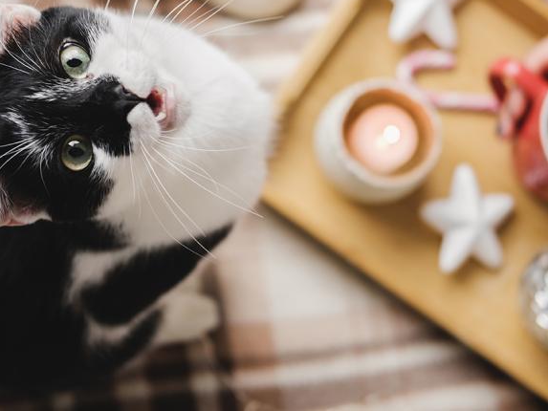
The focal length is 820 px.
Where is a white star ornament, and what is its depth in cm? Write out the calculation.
Pixel: (468, 222)
Endpoints: (465, 262), (466, 164)
Size in the image = √((466 − 465)² + (262 − 164)²) = 98 px
Real size ≈ 6.9 cm
Depth = focal length × real size ÷ size in the image = 820 × 6.9 ÷ 98 = 57.7 cm
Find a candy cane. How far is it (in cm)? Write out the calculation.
Pixel: (442, 97)
Endpoints: (404, 58), (494, 112)
Size in the image = √((494 − 404)² + (112 − 58)²) = 105 px
Real size ≈ 7.7 cm
Depth = focal length × real size ÷ size in the image = 820 × 7.7 ÷ 105 = 60.1 cm
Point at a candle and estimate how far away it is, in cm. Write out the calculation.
Pixel: (377, 140)
Endpoints: (317, 158), (439, 122)
Size in the image = √((439 − 317)² + (158 − 122)²) = 127 px
Real size ≈ 8.6 cm
Depth = focal length × real size ÷ size in the image = 820 × 8.6 ÷ 127 = 55.5 cm
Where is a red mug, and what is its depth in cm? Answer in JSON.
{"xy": [540, 124], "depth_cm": 53.1}
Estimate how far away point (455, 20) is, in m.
0.618
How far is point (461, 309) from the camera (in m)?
0.583
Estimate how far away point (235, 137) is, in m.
0.508
